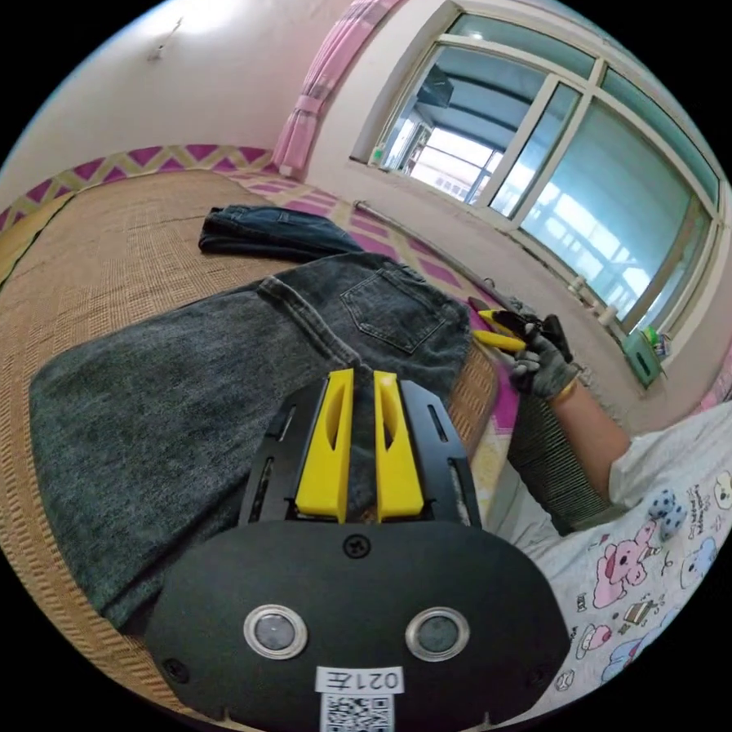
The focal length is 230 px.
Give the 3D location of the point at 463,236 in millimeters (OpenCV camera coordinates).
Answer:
(593, -788, 1192)

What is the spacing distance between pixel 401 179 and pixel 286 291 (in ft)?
4.954

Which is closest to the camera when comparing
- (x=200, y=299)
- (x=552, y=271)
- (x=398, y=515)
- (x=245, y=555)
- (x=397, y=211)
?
(x=245, y=555)

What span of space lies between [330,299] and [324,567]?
40.2 centimetres

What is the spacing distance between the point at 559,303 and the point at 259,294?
1.488 metres

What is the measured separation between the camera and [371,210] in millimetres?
1385

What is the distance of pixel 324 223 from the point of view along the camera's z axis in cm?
66.1

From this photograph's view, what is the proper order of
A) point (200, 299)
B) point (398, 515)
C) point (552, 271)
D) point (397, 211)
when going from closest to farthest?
point (398, 515), point (200, 299), point (552, 271), point (397, 211)

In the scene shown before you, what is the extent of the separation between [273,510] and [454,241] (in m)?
1.533

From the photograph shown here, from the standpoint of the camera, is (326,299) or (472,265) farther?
(472,265)

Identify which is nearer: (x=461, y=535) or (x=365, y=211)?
(x=461, y=535)

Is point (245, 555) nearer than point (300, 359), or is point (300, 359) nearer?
point (245, 555)

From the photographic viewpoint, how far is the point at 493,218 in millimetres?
1071

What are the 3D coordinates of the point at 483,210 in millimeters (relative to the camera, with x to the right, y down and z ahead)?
(705, -938, 1087)

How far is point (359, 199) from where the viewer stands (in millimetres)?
1459

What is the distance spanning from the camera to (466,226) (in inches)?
45.76

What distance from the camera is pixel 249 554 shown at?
4.1 centimetres

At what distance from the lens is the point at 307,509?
60 millimetres

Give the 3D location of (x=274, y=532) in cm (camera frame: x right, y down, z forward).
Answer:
(-2.4, 4.3, 4.7)

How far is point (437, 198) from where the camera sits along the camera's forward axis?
1186 mm

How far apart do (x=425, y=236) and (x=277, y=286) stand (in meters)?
1.313

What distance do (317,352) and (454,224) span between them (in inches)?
53.79

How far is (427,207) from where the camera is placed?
1.240 meters
